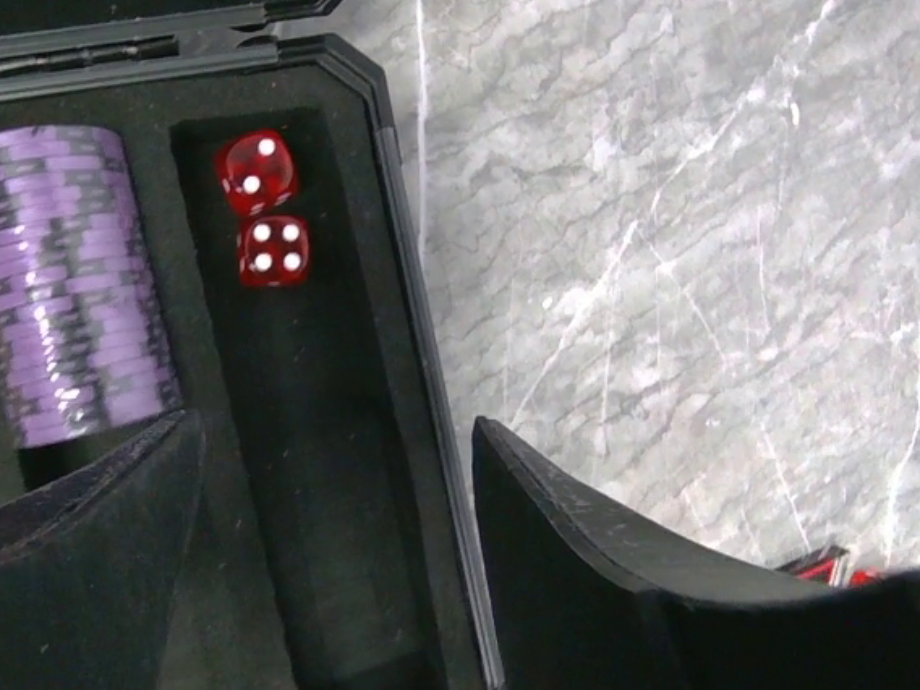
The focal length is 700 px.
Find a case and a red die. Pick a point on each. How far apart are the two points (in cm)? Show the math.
Case: pixel (329, 629), depth ≈ 20.7 cm
Red die: pixel (272, 240), depth ≈ 18.4 cm
Gap across the image ≈ 11.2 cm
Depth gap = 20.7 - 18.4 = 2.3 cm
Total distance = √(gap across the image² + depth gap²) = √(11.2² + 2.3²) = 11.4 cm
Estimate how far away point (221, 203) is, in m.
0.19
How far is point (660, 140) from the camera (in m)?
0.26
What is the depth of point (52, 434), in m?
0.15
